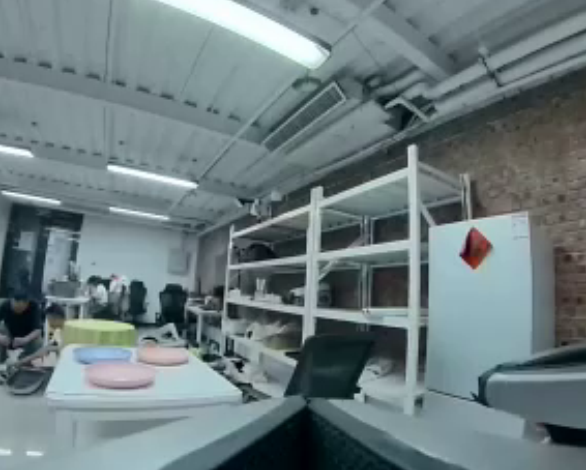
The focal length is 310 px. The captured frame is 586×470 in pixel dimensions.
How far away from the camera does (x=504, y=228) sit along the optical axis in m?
1.231

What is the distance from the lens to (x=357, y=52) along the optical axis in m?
2.130

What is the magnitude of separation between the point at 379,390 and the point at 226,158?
361.0 centimetres

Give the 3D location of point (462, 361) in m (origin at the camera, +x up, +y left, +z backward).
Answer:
(-0.611, -0.811, -1.316)

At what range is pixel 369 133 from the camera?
2680 millimetres

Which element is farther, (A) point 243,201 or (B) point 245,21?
(A) point 243,201

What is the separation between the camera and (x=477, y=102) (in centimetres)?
202.4

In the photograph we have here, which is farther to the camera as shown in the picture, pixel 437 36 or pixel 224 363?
pixel 224 363

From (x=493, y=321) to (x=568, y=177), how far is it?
1.061m

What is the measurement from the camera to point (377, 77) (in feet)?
7.777

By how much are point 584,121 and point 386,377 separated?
2079 mm

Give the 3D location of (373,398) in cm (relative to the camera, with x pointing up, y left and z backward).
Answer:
(-97.1, -46.9, -168.0)

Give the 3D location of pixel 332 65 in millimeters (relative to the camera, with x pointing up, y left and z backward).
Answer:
(1359, -301, -2303)

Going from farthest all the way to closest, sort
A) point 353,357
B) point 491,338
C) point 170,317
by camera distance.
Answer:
1. point 170,317
2. point 353,357
3. point 491,338

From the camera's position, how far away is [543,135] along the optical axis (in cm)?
159.6

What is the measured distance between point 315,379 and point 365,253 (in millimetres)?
890

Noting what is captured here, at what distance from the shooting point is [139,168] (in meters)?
3.900

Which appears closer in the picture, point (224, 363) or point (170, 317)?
point (224, 363)

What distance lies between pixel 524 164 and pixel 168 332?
419.4cm

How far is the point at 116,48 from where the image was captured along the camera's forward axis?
86.26 inches

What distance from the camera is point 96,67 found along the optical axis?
2406 mm

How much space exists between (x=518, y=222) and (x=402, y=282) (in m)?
1.348

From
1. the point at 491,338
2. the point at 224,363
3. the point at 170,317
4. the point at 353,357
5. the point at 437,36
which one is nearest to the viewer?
the point at 491,338
